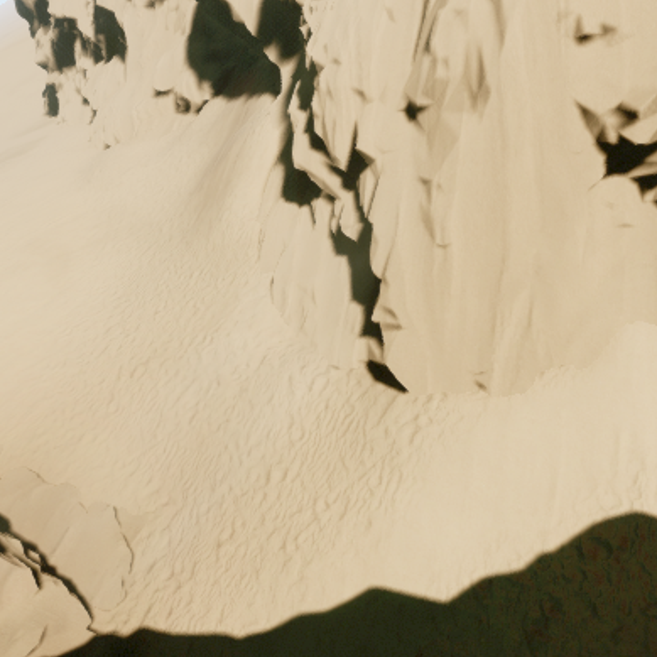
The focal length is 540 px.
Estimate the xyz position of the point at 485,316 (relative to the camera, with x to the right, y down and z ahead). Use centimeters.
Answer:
(373, -22, 1270)

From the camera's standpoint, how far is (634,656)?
8734mm

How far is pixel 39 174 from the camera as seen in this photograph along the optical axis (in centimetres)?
4000

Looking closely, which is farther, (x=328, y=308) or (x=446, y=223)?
(x=328, y=308)

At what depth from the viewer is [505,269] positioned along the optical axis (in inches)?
507

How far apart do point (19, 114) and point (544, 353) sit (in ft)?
302

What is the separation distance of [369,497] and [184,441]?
6741 mm

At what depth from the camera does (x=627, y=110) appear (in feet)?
39.6

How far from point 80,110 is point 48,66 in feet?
34.3

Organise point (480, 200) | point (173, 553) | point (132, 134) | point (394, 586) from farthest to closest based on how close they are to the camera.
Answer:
point (132, 134), point (173, 553), point (480, 200), point (394, 586)

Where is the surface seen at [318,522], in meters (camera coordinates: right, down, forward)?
(-0.22, 4.60, 12.34)

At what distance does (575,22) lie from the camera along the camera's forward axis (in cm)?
1207

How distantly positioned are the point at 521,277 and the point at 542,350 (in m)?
1.79

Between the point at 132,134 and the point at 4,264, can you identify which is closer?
the point at 4,264

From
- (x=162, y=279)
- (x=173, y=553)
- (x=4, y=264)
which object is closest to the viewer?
(x=173, y=553)

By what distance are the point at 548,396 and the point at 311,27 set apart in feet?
47.2

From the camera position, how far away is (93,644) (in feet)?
40.7

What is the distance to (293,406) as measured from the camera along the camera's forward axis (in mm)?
14953

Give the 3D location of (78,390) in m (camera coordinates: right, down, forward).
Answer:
(-8.86, 2.32, 19.41)

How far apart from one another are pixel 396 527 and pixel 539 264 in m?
7.00

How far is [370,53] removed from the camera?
52.7 feet

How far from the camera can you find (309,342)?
655 inches

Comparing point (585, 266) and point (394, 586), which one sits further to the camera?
point (585, 266)
